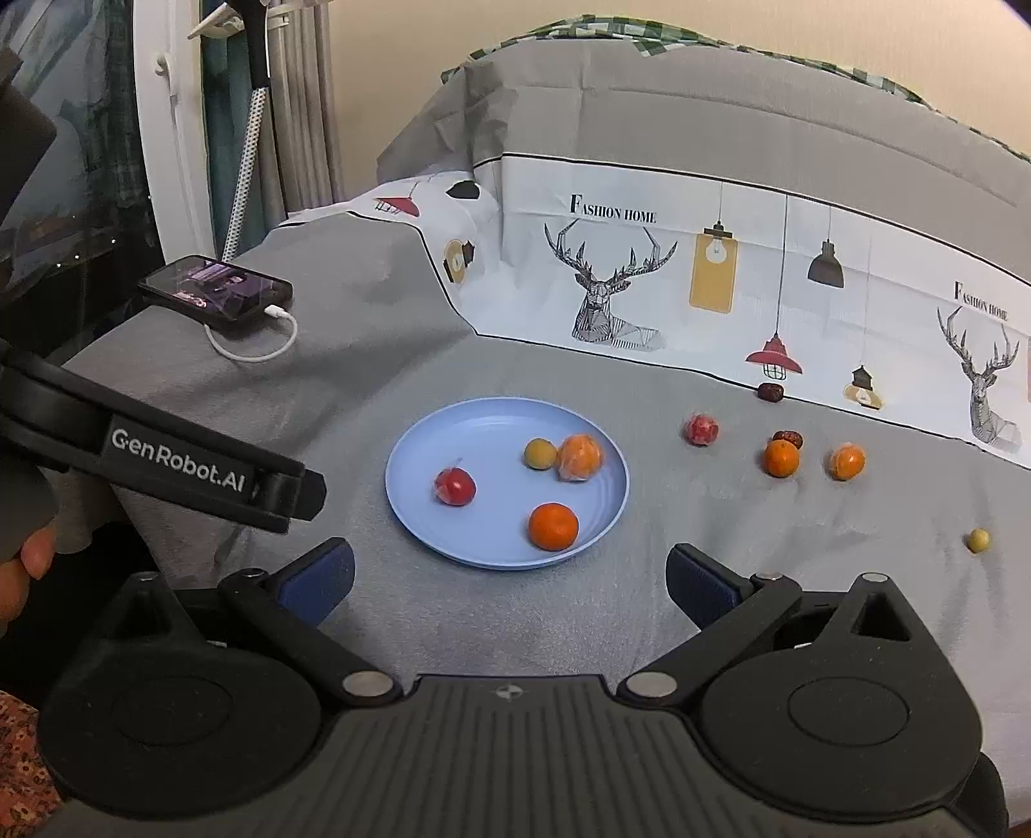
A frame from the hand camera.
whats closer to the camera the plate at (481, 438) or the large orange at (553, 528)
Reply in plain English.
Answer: The nearer to the camera, of the plate at (481, 438) and the large orange at (553, 528), is the large orange.
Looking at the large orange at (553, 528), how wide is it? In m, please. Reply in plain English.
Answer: The span of the large orange at (553, 528) from edge to edge is 0.037 m.
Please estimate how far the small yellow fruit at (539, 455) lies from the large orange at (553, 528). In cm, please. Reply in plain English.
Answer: distance from the small yellow fruit at (539, 455) to the large orange at (553, 528) is roughly 8.8 cm
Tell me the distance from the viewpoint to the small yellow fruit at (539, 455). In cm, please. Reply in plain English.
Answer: Measured from the camera, the small yellow fruit at (539, 455) is 41.4 cm away.
